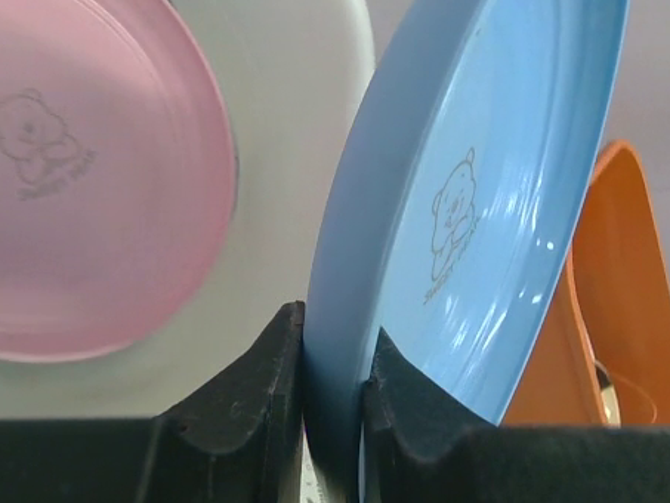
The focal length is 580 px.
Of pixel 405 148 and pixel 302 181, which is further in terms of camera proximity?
pixel 302 181

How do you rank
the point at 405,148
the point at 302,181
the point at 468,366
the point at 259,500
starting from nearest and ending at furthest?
1. the point at 259,500
2. the point at 405,148
3. the point at 468,366
4. the point at 302,181

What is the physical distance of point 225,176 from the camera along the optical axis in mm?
309

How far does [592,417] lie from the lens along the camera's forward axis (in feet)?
1.516

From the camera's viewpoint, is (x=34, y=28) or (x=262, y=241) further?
(x=262, y=241)

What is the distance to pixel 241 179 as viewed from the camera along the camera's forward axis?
13.28 inches

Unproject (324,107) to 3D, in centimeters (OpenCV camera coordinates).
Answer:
(-0.6, -7.7, 31.0)

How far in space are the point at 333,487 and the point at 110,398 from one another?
23.6 centimetres

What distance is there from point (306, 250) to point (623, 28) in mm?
171

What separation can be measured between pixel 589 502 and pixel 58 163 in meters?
0.273

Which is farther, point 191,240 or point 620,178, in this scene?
point 620,178

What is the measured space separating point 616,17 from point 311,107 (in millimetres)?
159

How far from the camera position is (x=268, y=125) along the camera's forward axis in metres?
0.327

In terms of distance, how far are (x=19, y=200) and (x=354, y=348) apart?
0.667 feet

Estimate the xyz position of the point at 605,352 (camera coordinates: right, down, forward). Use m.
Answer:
(0.342, 0.128, 0.729)

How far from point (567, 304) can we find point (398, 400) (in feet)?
1.268

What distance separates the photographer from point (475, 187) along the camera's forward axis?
0.197 meters

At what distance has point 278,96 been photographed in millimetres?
323

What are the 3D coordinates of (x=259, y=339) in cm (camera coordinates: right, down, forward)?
(-1.5, 1.8, 11.8)

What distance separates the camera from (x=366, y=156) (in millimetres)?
97

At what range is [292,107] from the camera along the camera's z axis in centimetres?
32.0

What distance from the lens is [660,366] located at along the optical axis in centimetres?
69.3

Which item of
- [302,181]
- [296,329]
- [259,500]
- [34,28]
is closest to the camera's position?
[259,500]
